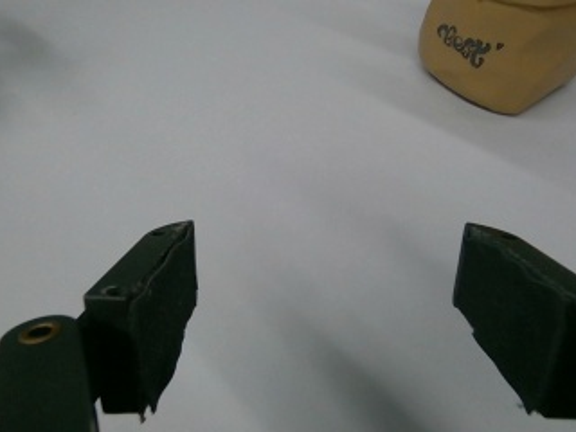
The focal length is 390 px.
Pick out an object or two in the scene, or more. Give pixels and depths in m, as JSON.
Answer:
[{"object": "cup", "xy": [508, 54], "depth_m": 0.181}]

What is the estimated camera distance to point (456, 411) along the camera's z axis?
0.13m

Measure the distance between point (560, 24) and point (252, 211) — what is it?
0.519 feet

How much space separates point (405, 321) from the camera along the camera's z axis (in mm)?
151

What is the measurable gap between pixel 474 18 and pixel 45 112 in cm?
27.7

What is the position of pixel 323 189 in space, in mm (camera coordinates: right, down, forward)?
(17, -13, 195)

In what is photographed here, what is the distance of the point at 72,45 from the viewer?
328mm

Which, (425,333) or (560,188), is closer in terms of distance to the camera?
(425,333)

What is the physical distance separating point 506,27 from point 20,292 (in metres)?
0.26

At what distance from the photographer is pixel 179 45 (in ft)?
0.98

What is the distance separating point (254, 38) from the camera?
0.935ft

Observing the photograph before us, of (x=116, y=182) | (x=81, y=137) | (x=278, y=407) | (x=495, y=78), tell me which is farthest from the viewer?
(x=81, y=137)

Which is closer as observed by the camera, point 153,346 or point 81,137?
point 153,346

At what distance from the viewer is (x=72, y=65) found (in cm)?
30.8

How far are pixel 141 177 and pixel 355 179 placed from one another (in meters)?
0.12

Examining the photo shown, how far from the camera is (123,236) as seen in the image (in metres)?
0.20

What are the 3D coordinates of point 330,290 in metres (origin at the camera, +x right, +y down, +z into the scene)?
(0.018, 0.031, 0.164)

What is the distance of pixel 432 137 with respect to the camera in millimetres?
203
